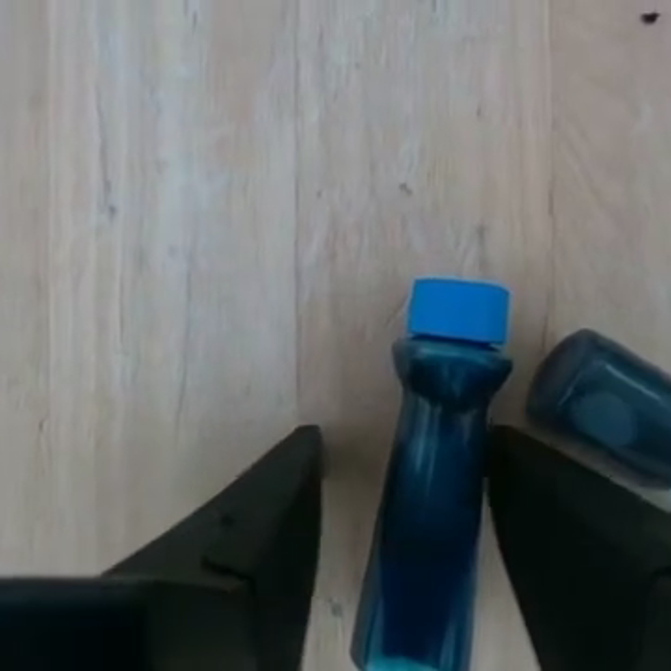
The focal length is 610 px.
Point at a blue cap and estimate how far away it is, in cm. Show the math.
Position in the image: (459, 312)
Edges: (410, 303), (508, 316)
Span in the image = √((508 - 410)² + (316 - 303)²) = 99 px
Physical span ≈ 1.4 cm
Depth = focal length · physical span / span in the image = 610 · 1.4 / 99 = 8.6 cm
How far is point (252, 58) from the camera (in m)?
0.102
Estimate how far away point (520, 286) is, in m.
0.102
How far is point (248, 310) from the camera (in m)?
0.103
